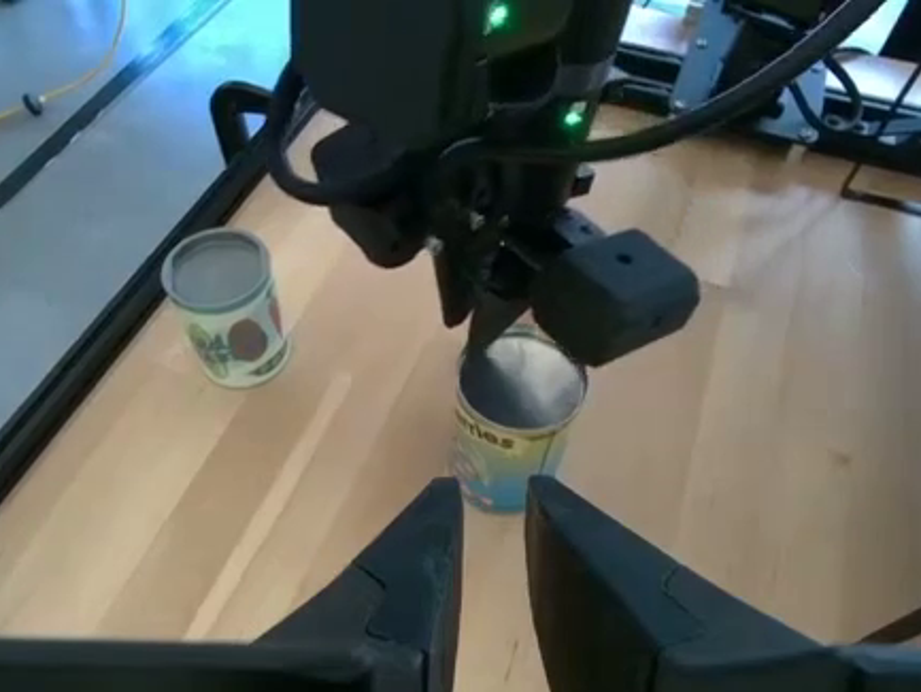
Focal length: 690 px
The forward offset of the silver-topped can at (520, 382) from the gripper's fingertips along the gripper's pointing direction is 23.5 cm.
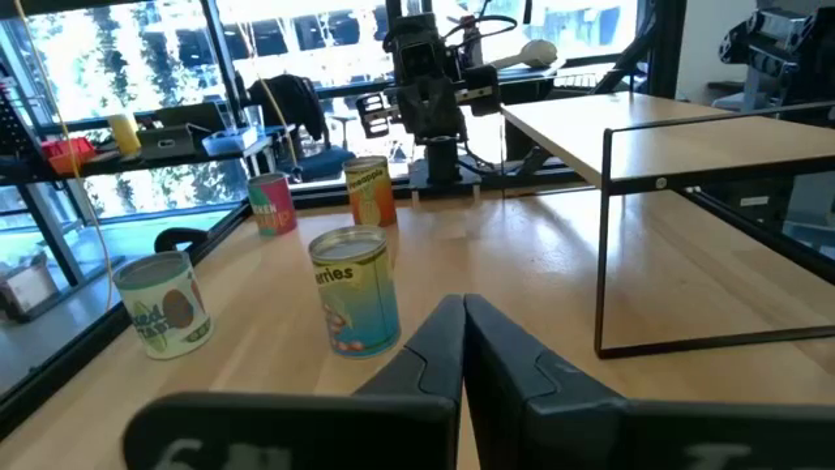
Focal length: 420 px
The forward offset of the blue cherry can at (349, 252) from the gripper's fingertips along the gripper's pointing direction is 22.3 cm.
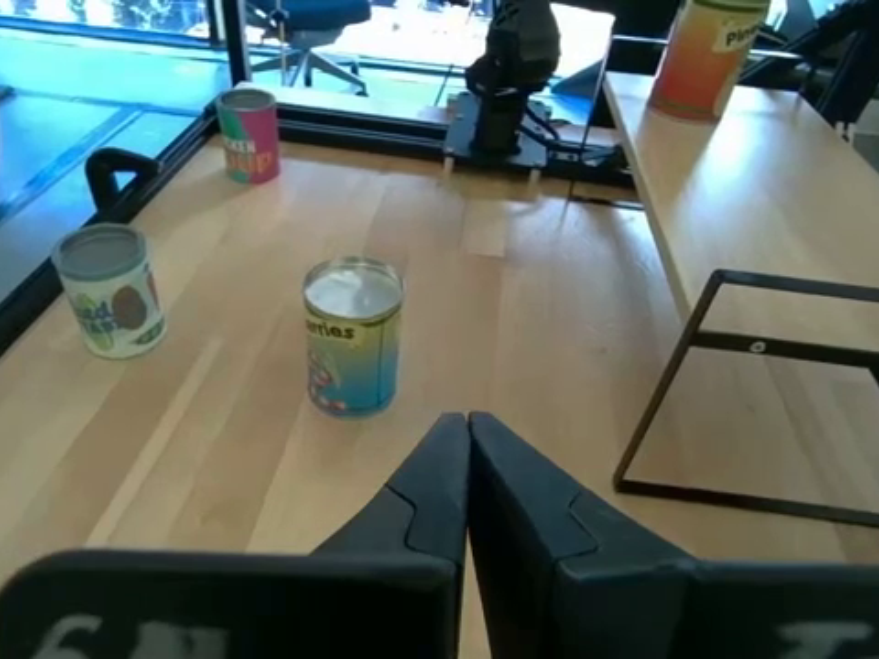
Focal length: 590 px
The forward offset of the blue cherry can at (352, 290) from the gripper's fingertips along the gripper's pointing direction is 28.6 cm.
